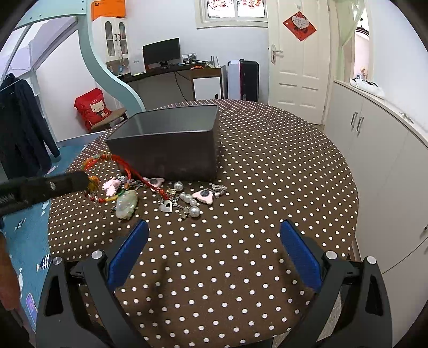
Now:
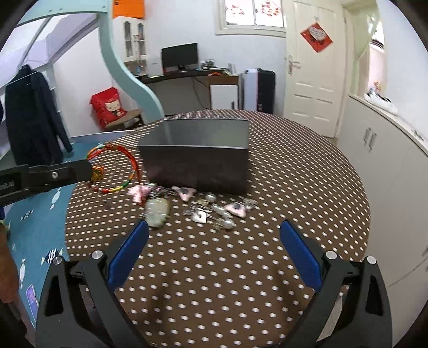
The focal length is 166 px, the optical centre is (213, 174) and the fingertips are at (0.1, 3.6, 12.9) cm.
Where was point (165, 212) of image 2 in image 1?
[134, 204]
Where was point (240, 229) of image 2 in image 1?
[209, 217]
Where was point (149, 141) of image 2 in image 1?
[119, 134]
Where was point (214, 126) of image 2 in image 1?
[183, 114]
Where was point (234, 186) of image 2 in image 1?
[204, 174]
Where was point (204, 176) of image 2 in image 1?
[173, 165]
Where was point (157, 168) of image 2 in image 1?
[128, 161]
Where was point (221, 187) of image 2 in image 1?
[191, 176]
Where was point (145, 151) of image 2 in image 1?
[114, 144]
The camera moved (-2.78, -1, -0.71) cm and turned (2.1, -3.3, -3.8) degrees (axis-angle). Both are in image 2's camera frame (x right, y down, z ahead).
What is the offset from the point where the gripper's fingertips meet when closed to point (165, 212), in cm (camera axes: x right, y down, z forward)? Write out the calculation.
Same point in image 1: (134, 204)
Lens distortion: too large to triangulate
Depth by eye: about 18.8 cm
Right of the camera: about -5.7 cm
Down from the camera: about 4.6 cm
From the fingertips = (right, down, depth) - fingertips = (-5.7, 4.6, 18.8) - (0.1, 3.6, 12.9) = (-5.8, 1.0, 5.9) cm
Is that point where the fingertips would close? no
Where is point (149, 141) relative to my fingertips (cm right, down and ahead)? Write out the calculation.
Same point in image 1: (119, 134)
Lens distortion: too large to triangulate
Depth by eye: about 20.6 cm
Right of the camera: about -8.5 cm
Down from the camera: about -4.3 cm
From the fingertips = (right, down, depth) - fingertips = (-8.5, -4.3, 20.6) - (0.1, 3.6, 12.9) = (-8.6, -7.9, 7.7) cm
Is that point where the fingertips would close? no
